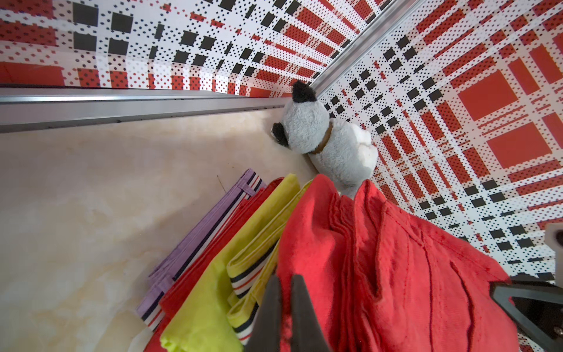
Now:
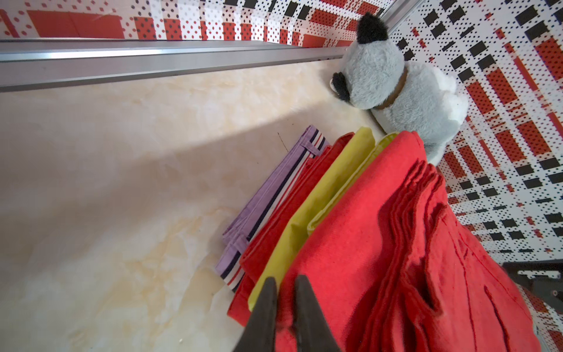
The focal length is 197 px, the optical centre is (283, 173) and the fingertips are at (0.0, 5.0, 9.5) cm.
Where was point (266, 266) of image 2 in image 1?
[182, 304]
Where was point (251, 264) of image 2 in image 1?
[170, 303]
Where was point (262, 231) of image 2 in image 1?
[188, 270]
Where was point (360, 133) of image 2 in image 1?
[287, 179]
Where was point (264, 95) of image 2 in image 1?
[206, 141]
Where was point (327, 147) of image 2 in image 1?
[260, 189]
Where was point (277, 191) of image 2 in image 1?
[210, 231]
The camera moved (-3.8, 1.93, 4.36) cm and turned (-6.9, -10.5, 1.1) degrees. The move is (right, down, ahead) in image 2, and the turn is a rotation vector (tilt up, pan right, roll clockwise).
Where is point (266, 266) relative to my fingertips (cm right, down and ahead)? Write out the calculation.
Same point in image 1: (182, 304)
Lens distortion: small
Corrected for the turn = (182, 304) rotated by (6.9, 10.5, -1.1) degrees = (231, 266)
Parallax in x = 231 − 266 = -35 px
Pixels from centre = 231 − 283 = -52 px
Depth = (focal length × move right − pixels from centre × move ahead) ÷ parallax = (197 × (-3.8) − (-52) × 4.36) ÷ (-35) = (-748.6 − (-226.72)) ÷ (-35) = -521.88 ÷ (-35) = 14.9 cm
Right of the camera ≈ -1.3 cm
Down from the camera ≈ 6.6 cm
Offset = (right, down, depth) − fingertips = (-1.3, 6.6, 14.9) − (0.0, 5.0, 9.5) = (-1.3, 1.6, 5.4) cm
Would closing now pinch that exact spot? no
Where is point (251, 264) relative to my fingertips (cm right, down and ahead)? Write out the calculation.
Same point in image 1: (170, 303)
Lens distortion: small
Corrected for the turn = (170, 303) rotated by (6.9, 10.5, -1.1) degrees = (221, 265)
Parallax in x = 221 − 251 = -30 px
Pixels from centre = 221 − 283 = -62 px
Depth = (focal length × move right − pixels from centre × move ahead) ÷ parallax = (197 × (-3.8) − (-62) × 4.36) ÷ (-30) = (-748.6 − (-270.32)) ÷ (-30) = -478.28 ÷ (-30) = 15.9 cm
Right of the camera ≈ -2.6 cm
Down from the camera ≈ 6.9 cm
Offset = (right, down, depth) − fingertips = (-2.6, 6.9, 15.9) − (0.0, 5.0, 9.5) = (-2.6, 1.9, 6.4) cm
Would closing now pinch that exact spot? no
